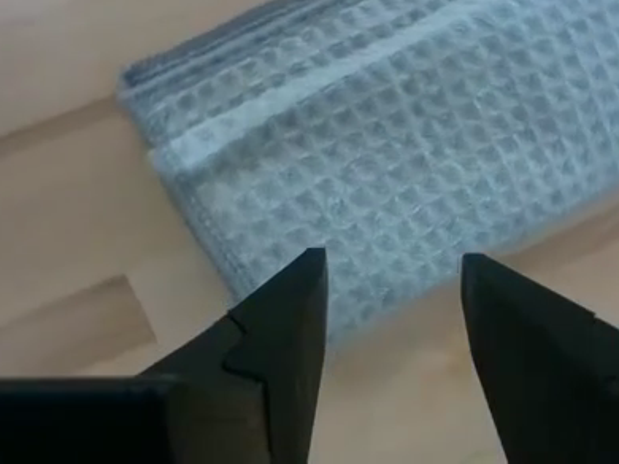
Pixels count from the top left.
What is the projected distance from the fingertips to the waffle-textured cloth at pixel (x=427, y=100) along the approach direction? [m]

Estimated 0.059 m.

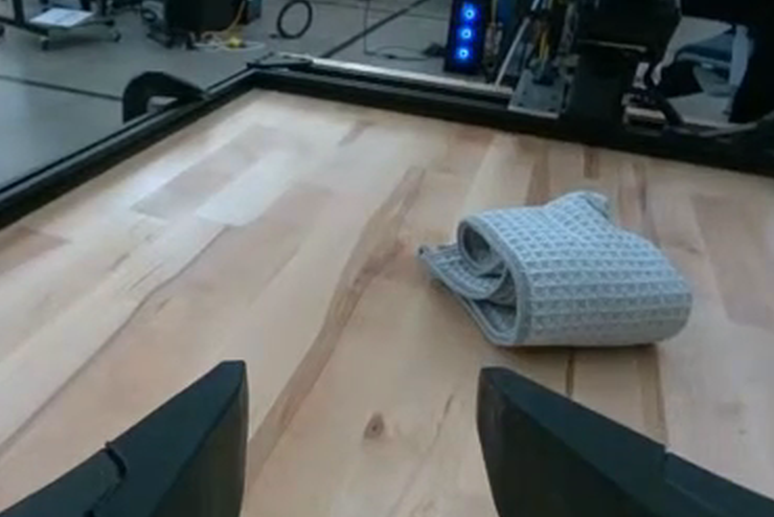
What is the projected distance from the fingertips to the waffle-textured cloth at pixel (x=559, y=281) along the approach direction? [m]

Estimated 0.218 m.

